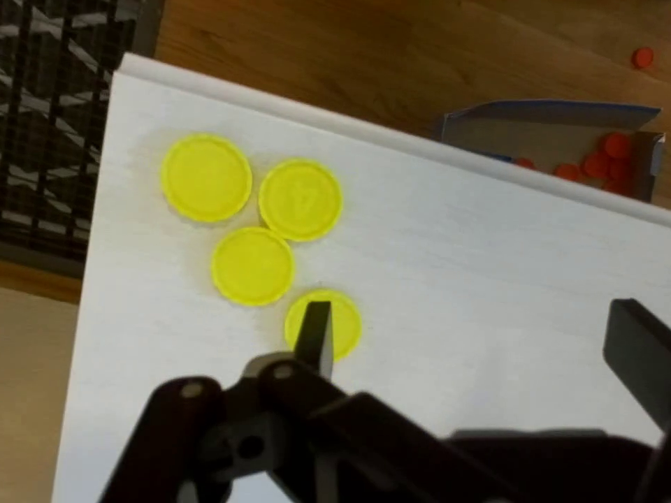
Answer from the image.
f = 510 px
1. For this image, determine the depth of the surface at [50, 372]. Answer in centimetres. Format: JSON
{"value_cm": 78.7}
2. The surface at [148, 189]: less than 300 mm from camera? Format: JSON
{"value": true}
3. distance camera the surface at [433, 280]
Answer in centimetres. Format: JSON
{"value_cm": 21.2}
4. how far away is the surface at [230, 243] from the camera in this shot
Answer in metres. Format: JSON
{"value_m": 0.196}
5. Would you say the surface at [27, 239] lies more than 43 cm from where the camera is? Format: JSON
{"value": true}
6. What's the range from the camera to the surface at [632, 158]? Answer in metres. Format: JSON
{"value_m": 0.606}
